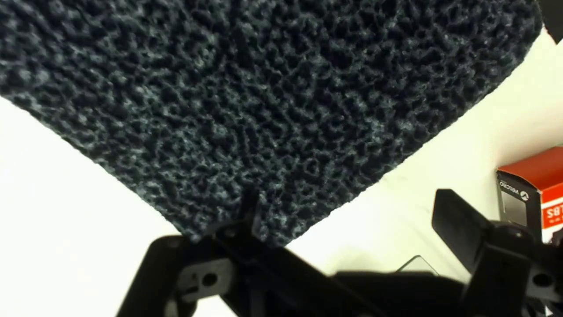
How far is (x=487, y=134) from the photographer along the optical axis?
0.33 metres

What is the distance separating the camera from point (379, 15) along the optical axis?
20.5cm

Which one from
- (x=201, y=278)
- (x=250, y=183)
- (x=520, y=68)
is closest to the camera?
(x=201, y=278)

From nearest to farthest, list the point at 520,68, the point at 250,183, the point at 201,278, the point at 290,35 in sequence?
the point at 201,278 < the point at 290,35 < the point at 250,183 < the point at 520,68

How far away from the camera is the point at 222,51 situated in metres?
0.20

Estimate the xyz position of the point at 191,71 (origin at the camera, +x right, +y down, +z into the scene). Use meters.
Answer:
(-0.061, -0.058, 0.215)

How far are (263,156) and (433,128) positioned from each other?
0.12m

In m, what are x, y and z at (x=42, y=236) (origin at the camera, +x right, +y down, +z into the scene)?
(-0.198, 0.063, 0.265)

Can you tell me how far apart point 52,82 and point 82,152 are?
0.05 meters

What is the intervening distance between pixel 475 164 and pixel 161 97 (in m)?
0.31

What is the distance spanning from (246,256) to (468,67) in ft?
0.66

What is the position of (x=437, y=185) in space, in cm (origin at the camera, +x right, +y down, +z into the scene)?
(15.5, 2.6, 32.5)

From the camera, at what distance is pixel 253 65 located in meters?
0.21

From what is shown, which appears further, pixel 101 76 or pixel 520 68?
pixel 520 68

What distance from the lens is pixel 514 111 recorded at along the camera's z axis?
0.32 m

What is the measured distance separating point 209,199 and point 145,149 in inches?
2.41

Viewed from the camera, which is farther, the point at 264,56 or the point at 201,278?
the point at 264,56

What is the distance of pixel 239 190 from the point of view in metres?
0.26

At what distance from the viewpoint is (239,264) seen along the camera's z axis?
0.10 m

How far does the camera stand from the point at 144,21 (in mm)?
199

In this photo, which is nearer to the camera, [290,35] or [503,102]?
[290,35]

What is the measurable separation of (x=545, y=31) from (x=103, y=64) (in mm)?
375

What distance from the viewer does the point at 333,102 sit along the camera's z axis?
21.9cm
